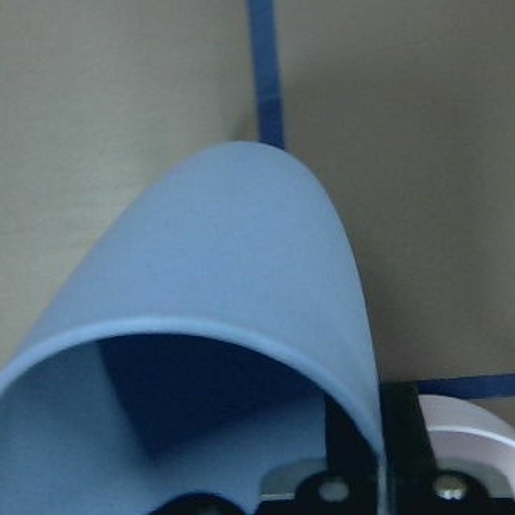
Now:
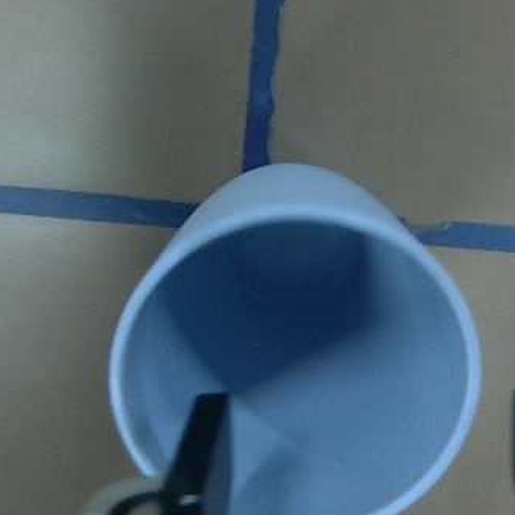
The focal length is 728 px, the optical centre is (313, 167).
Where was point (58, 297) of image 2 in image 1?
out of view
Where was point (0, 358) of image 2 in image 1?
out of view
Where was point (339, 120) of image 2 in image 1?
out of view
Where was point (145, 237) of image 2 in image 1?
out of view
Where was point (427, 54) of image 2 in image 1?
out of view
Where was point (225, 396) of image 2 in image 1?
on the gripper
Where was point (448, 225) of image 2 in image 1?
out of view
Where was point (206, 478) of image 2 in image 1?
on the gripper
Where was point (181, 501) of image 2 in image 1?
on the gripper
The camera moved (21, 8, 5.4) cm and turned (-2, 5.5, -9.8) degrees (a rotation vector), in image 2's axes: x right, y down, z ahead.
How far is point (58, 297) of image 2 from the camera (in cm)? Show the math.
In image 1: out of view, so can't triangulate
Estimated depth ≈ 25.8 cm
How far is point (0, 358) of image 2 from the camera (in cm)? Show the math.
In image 1: out of view, so can't triangulate
Estimated depth ≈ 26.2 cm
